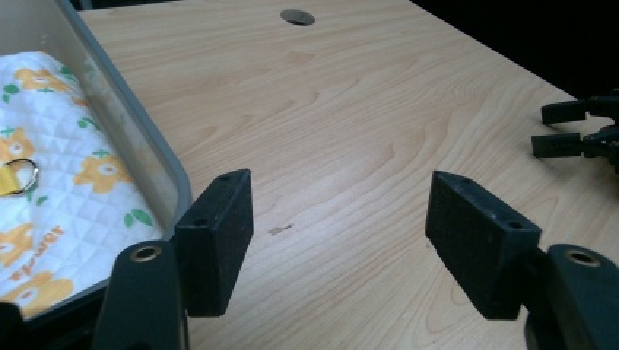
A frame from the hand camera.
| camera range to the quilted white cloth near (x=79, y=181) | 0.180 metres |
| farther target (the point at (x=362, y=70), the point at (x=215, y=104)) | the point at (x=362, y=70) |
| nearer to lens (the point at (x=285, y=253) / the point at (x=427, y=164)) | the point at (x=285, y=253) |
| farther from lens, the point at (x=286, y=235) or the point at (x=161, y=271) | the point at (x=286, y=235) |
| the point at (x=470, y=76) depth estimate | 0.424 metres |
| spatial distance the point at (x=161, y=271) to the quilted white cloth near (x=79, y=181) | 0.159 metres |
